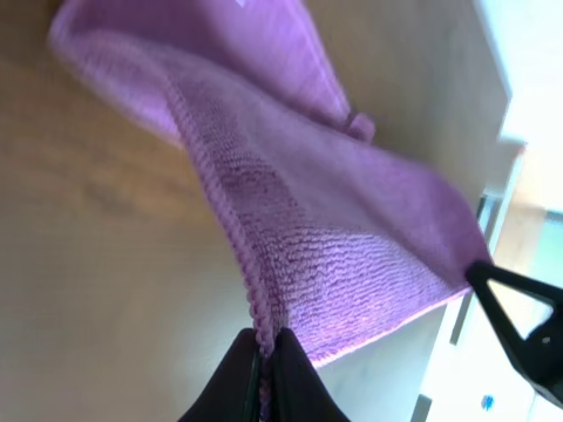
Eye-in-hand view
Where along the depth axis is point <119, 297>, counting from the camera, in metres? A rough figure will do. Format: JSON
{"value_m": 0.21}
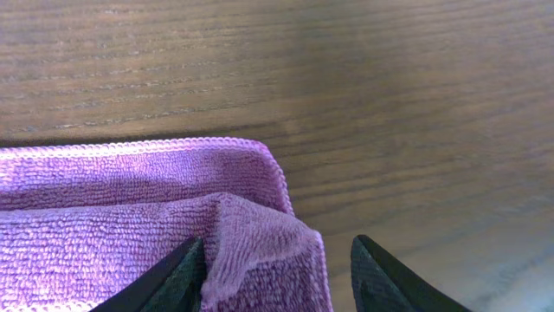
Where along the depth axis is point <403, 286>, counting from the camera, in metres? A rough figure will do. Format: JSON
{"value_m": 0.06}
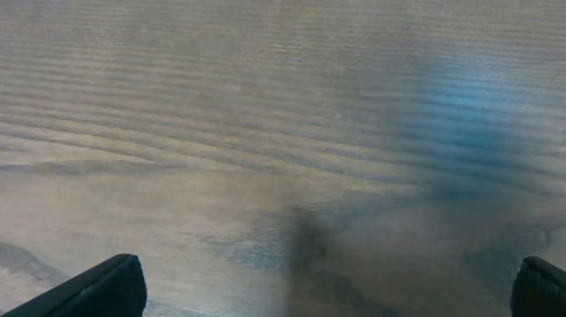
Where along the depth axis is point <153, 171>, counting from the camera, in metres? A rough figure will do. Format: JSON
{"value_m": 0.22}
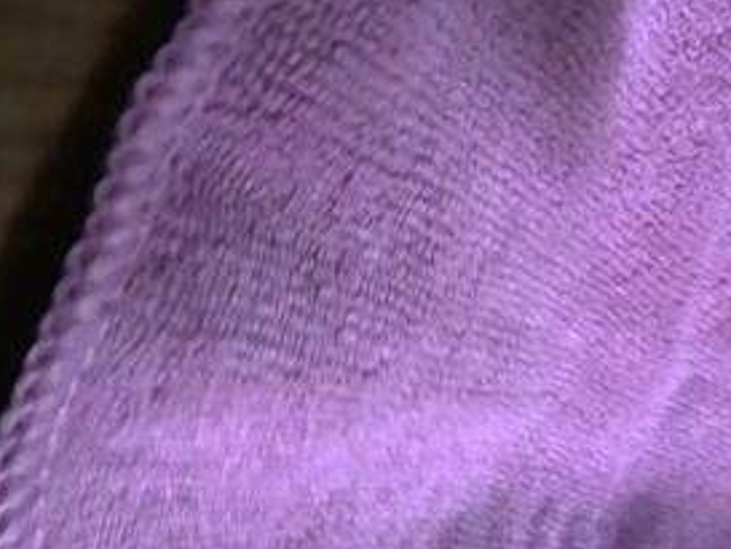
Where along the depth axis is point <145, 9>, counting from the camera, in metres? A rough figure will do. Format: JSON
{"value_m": 0.07}
